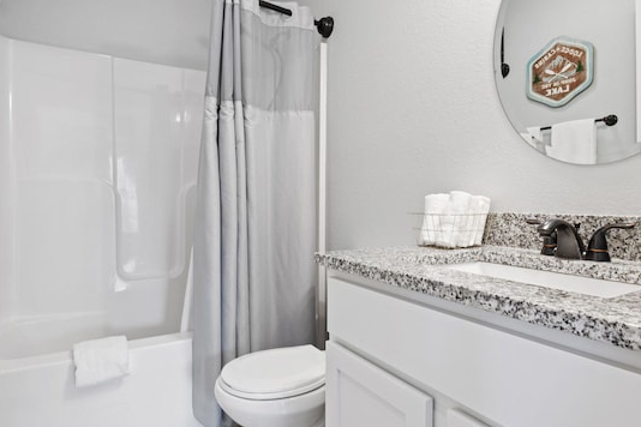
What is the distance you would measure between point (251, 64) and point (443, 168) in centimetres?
94

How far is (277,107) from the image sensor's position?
1738 mm

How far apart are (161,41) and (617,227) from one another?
255 cm

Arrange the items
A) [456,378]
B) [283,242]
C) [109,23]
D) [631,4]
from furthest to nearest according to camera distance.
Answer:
1. [109,23]
2. [283,242]
3. [631,4]
4. [456,378]

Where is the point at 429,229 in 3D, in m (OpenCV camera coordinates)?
(0.33, 0.05, 1.16)

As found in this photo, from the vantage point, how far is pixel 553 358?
0.49 meters

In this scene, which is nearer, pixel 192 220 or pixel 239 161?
pixel 239 161

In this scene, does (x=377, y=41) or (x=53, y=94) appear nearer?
(x=377, y=41)

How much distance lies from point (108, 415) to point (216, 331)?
51 cm

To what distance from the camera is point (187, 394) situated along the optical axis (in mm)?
1597

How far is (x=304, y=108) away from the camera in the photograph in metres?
1.77

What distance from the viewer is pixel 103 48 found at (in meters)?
2.20

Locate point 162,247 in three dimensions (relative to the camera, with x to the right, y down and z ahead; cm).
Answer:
(-98, 21, 228)

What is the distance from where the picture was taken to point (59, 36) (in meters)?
2.08

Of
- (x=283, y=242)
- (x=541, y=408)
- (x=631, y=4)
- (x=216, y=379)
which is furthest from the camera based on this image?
(x=283, y=242)

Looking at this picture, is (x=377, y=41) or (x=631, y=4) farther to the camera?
(x=377, y=41)

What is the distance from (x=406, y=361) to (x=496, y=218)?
24.6 inches

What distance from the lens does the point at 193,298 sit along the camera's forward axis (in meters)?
1.61

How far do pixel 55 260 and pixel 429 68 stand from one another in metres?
2.10

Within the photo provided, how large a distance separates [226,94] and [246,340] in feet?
3.47

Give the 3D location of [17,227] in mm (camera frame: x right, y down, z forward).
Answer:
(-1587, 72, 1907)

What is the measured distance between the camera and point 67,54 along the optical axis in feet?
6.61

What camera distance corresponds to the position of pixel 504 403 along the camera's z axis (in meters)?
0.54
